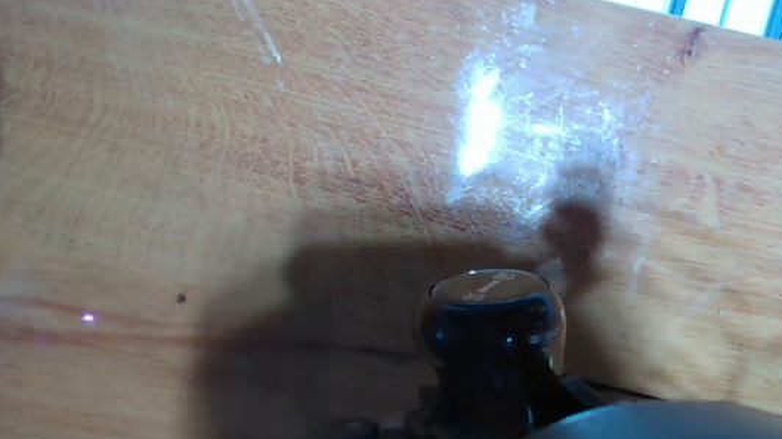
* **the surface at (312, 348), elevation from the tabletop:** 0 cm
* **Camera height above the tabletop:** 31 cm
